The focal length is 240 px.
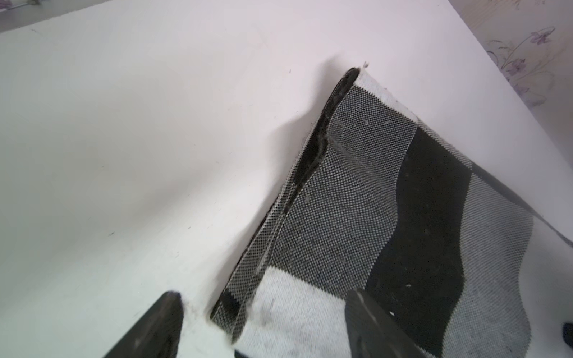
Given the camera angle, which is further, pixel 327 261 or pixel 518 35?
pixel 518 35

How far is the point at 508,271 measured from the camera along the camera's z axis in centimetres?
26.6

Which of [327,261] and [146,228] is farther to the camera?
[327,261]

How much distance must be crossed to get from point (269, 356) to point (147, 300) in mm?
81

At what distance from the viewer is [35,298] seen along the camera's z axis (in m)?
0.126

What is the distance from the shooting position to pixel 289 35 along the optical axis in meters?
0.238

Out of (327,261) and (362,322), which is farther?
(327,261)

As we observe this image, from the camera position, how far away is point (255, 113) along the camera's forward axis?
203 mm

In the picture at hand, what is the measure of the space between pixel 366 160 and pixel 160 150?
164mm

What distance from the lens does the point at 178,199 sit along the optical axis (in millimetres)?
164

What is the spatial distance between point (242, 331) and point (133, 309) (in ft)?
0.221

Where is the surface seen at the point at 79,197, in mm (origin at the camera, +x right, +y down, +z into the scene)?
(-130, 11, 142)

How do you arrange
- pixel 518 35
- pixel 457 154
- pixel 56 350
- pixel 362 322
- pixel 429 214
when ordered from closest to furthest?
pixel 362 322
pixel 56 350
pixel 429 214
pixel 457 154
pixel 518 35

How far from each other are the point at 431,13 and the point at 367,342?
39.8 cm

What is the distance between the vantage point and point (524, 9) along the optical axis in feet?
1.212

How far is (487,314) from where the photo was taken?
0.238 meters

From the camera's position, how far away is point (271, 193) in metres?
0.193

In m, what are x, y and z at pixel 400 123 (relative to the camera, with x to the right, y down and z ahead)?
(0.106, -0.050, 0.234)

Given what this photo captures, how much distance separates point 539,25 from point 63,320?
61.6 cm

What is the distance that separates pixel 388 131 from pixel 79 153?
0.243 meters

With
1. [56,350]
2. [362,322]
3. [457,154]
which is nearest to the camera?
[362,322]

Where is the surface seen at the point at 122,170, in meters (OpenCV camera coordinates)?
(-0.111, -0.005, 0.154)

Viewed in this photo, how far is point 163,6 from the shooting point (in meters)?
0.194
